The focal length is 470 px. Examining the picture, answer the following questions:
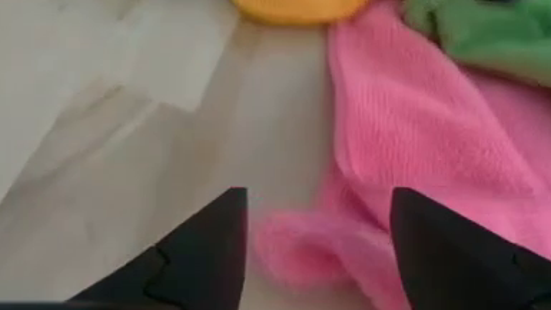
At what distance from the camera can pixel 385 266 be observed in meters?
0.146

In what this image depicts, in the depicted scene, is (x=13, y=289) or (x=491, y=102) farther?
(x=491, y=102)

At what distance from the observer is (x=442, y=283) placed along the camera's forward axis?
0.082 m

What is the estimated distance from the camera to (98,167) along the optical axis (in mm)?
170

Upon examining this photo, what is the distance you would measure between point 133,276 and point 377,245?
96mm

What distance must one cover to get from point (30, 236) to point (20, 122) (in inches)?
1.75

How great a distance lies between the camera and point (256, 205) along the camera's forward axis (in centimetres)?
18.1

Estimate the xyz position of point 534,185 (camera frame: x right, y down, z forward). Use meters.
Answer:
(0.101, 0.012, 0.179)

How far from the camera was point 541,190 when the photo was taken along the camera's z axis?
17.9cm

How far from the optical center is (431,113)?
19.0 centimetres

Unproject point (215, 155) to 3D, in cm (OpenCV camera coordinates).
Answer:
(-2.4, 0.0, 18.6)

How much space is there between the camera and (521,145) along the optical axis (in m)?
0.210

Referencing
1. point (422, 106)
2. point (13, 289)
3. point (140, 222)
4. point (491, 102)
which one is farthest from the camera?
point (491, 102)

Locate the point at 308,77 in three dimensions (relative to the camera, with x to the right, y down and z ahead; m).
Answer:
(0.016, -0.037, 0.220)

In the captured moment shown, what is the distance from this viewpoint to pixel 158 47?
204 mm

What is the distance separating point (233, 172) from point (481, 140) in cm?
10.0

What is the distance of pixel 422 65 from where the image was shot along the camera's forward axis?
0.213m

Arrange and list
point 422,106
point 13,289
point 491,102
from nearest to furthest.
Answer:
point 13,289 → point 422,106 → point 491,102

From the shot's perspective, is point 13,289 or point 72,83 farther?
point 72,83

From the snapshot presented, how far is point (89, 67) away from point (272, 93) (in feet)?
0.256

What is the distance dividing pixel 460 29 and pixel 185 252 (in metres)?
0.209
